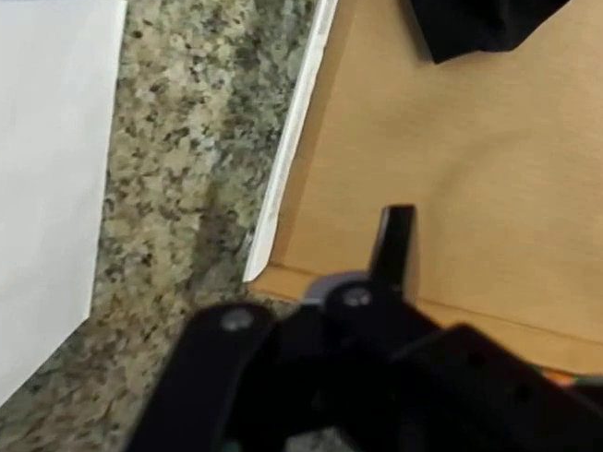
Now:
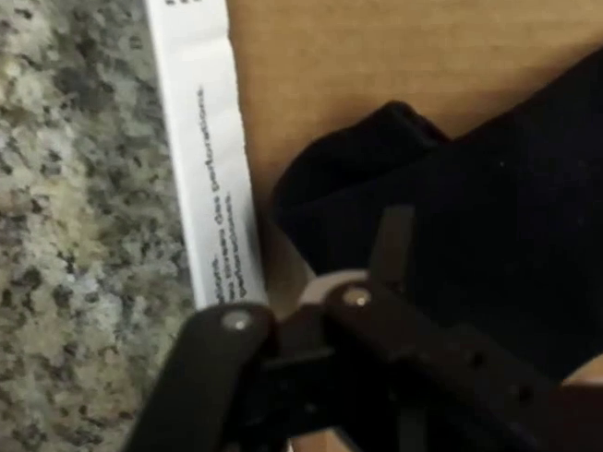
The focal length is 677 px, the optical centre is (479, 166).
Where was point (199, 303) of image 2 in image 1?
[272, 160]
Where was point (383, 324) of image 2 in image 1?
on the gripper
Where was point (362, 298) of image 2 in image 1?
on the gripper
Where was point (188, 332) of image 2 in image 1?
on the gripper
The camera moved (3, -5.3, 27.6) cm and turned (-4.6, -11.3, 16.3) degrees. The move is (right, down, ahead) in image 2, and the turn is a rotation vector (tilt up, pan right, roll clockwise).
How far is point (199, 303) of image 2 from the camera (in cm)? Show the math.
In image 1: (272, 160)
Lens distortion: small
Without the rotation = (272, 160) rotated by (4.6, 11.3, -16.3) degrees = (408, 145)
Shift in x = 408 - 199 = 209 px
Pixels from centre = 408 - 479 = -71 px
Depth = (focal length × move right - pixels from centre × move ahead) / shift = (677 × 3 - (-71) × 27.6) / 209 = (2031 - (-1959.6)) / 209 = 3990.6 / 209 = 19.1 cm
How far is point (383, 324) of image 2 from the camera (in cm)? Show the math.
In image 1: it moves with the camera, so can't triangulate
Estimated depth ≈ 10.8 cm
